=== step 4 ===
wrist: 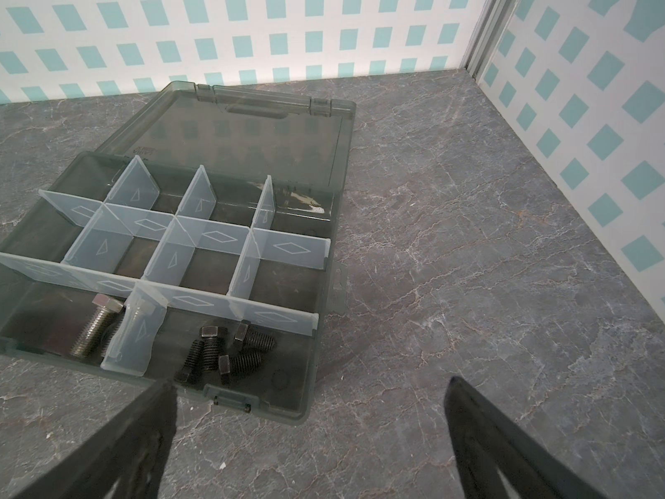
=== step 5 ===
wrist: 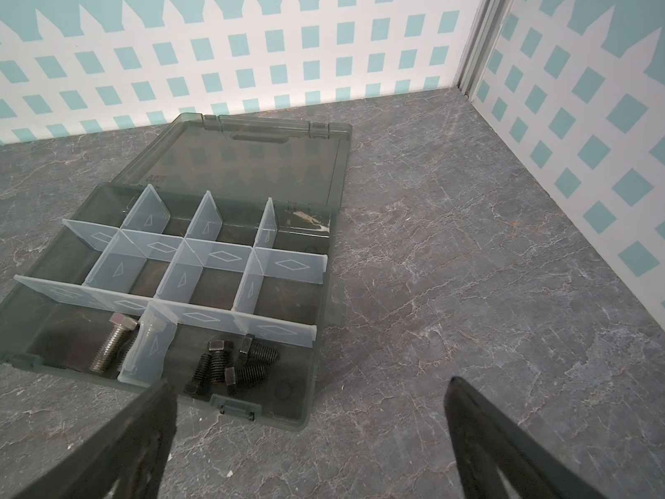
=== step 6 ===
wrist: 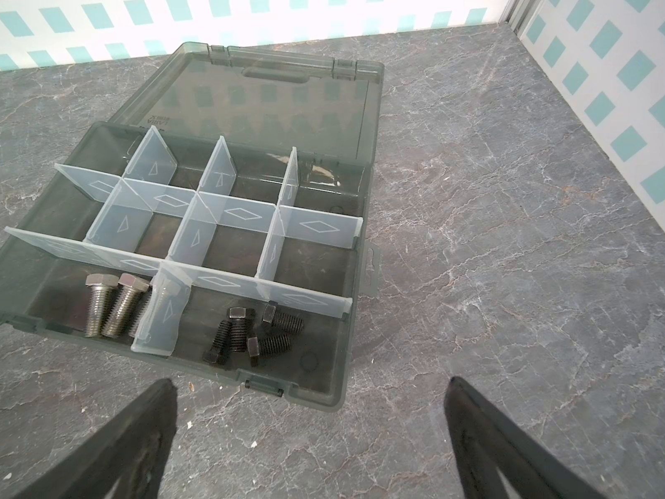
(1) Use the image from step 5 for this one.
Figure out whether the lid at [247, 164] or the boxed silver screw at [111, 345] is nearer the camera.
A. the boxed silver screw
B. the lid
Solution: A
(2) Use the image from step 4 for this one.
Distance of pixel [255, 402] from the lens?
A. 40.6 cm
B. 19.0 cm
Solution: B
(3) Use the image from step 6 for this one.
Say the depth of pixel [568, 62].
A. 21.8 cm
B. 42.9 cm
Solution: B
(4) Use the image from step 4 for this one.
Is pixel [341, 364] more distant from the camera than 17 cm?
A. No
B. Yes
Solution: B
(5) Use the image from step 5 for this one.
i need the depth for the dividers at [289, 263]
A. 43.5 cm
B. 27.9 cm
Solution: B
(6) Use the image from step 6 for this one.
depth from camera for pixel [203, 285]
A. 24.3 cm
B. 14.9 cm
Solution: A
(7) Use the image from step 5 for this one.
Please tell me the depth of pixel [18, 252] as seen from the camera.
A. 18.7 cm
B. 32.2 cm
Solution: B
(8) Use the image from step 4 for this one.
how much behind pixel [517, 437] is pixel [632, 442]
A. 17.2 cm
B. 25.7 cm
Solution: A
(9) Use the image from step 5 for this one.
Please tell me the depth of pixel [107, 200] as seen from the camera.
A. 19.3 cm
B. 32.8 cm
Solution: B
